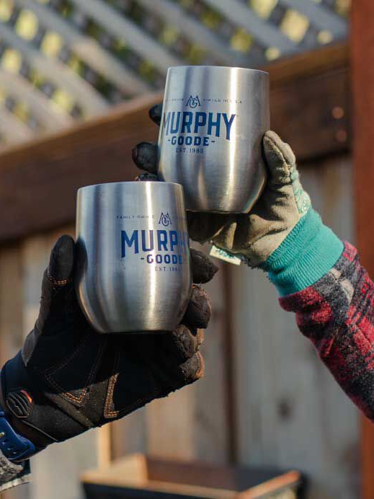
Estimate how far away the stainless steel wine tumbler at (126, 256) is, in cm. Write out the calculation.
Edges: (133, 181), (133, 332)
True size ≈ 10.6 cm
Size in pixels = 332 - 181 = 151 px
Focal length ≈ 1370 px
Distance = focal length * true size / size in pixels = 1370 * 10.6 / 151 = 96.2 cm
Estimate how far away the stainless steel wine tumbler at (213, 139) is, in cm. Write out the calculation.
Edges: (214, 66), (215, 213)
True size ≈ 10.8 cm
Size in pixels = sqrt((215 - 214)^2 + (213 - 66)^2) = 147 px
Distance = focal length * true size / size in pixels = 1370 * 10.8 / 147 = 100.7 cm
